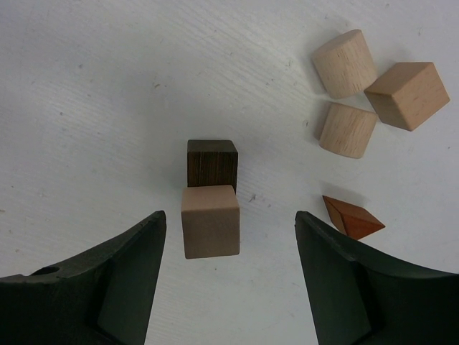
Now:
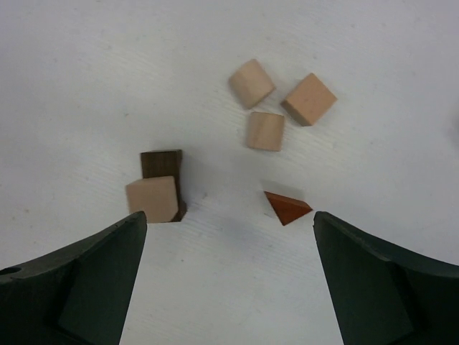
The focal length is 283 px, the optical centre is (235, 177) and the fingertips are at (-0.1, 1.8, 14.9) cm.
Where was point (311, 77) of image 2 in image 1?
[429, 67]
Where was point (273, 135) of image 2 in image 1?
[364, 140]
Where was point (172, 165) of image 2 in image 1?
[229, 171]
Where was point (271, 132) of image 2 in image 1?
[362, 136]
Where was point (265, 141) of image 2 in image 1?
[353, 148]
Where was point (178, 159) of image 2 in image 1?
[235, 163]
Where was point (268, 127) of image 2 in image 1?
[361, 130]
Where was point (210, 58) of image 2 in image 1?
[288, 15]
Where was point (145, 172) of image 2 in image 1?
[192, 176]
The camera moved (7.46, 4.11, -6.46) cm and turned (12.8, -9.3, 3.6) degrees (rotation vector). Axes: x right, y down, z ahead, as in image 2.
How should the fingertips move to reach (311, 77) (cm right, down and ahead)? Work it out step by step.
Same point in image 1: (429, 67)
Lens distortion: small
Without the rotation = (429, 67) rotated by (-12.8, 9.3, -3.6) degrees = (482, 112)
Shift in x = 482 - 311 = 171 px
Pixels from centre = 482 - 235 = 247 px
Depth = (focal length * move right - pixels from centre * move ahead) / shift = (283 * 7.46 - 247 * (-6.46)) / 171 = (2111.18 - (-1595.62)) / 171 = 3706.8 / 171 = 21.7 cm
Right of the camera = (x - centre x) * depth / focal length = (311 - 235) * 21.7 / 283 = 5.8 cm
Down from the camera = (y - centre y) * depth / focal length = (77 - 177) * 21.7 / 283 = -7.7 cm
From the fingertips = (right, down, depth) - fingertips = (5.8, -7.7, 21.7) - (-0.1, 1.8, 14.9) = (5.9, -9.5, 6.8) cm
Between the fingers? no
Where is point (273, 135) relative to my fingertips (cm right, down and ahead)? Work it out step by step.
Same point in image 1: (364, 140)
Lens distortion: small
Without the rotation = (364, 140) rotated by (-12.8, 9.3, -3.6) degrees = (422, 193)
Shift in x = 422 - 273 = 149 px
Pixels from centre = 422 - 235 = 187 px
Depth = (focal length * move right - pixels from centre * move ahead) / shift = (283 * 7.46 - 187 * (-6.46)) / 149 = (2111.18 - (-1208.02)) / 149 = 3319.2 / 149 = 22.3 cm
Right of the camera = (x - centre x) * depth / focal length = (273 - 235) * 22.3 / 283 = 3.0 cm
Down from the camera = (y - centre y) * depth / focal length = (135 - 177) * 22.3 / 283 = -3.3 cm
From the fingertips = (right, down, depth) - fingertips = (3.0, -3.3, 22.3) - (-0.1, 1.8, 14.9) = (3.1, -5.1, 7.4) cm
Between the fingers? no
